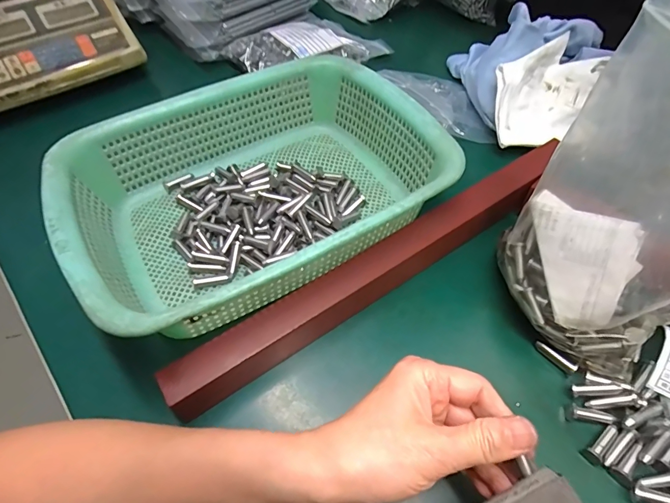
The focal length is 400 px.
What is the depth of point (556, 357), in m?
0.29
